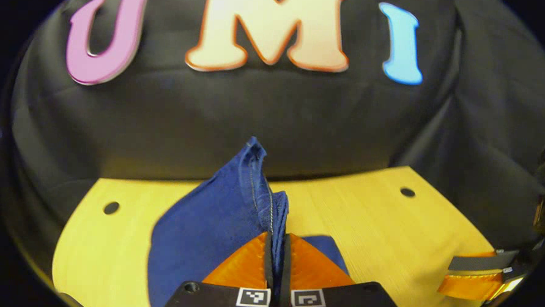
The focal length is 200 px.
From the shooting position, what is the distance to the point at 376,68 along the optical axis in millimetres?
408

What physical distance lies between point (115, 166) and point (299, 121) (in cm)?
48.8

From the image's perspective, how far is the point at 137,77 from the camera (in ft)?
1.02

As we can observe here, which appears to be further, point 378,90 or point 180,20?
point 378,90

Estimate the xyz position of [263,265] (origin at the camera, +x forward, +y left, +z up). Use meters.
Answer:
(0.090, 0.006, -0.068)

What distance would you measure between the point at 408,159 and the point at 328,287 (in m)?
0.69

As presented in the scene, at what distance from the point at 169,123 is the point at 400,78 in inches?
24.01

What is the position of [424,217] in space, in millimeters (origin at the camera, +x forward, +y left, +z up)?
(369, -391, -187)

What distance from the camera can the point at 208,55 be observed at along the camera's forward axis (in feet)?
1.08

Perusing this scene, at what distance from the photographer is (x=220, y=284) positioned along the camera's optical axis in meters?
0.07

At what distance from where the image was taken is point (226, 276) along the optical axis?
7.8 centimetres

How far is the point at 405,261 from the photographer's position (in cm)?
26.0

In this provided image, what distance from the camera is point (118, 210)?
1.117 ft

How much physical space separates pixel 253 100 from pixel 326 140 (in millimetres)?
210

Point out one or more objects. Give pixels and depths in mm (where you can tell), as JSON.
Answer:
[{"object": "booth wall", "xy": [282, 116], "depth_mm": 419}, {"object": "jeans", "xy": [197, 238]}]

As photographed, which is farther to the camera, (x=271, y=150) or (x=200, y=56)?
(x=271, y=150)

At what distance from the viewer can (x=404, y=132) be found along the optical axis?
518 millimetres
